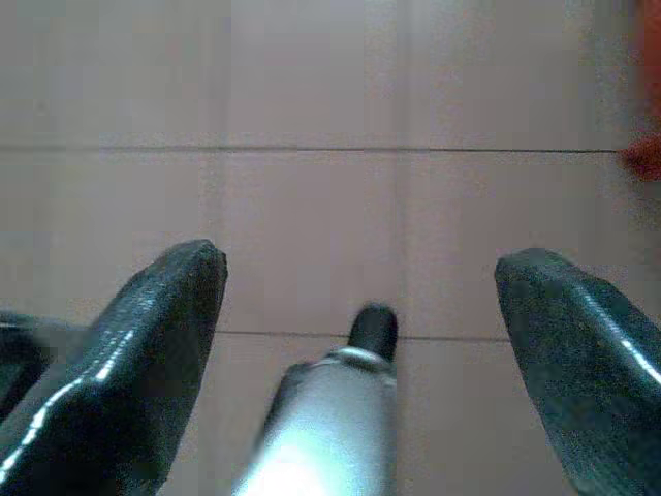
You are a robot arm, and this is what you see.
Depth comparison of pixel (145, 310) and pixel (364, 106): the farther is pixel (364, 106).
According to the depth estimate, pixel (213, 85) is 27 inches from the camera.
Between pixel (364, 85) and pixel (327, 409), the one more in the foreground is pixel (327, 409).
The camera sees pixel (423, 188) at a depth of 26 inches.
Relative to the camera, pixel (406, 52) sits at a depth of 26 inches.
